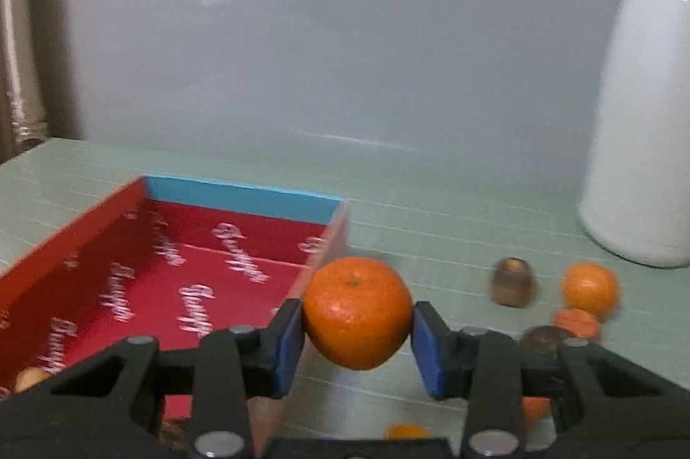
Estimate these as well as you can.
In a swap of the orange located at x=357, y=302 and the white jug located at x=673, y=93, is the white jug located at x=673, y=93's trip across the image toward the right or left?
left
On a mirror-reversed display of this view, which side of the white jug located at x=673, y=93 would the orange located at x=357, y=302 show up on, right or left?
right
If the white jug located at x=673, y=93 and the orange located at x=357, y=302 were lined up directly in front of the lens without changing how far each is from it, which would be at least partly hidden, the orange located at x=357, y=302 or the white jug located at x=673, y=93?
the white jug
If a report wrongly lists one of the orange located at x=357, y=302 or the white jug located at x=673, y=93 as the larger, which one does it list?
the orange
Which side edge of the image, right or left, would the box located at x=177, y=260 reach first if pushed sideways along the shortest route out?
left
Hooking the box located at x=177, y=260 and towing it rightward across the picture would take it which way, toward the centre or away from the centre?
toward the centre
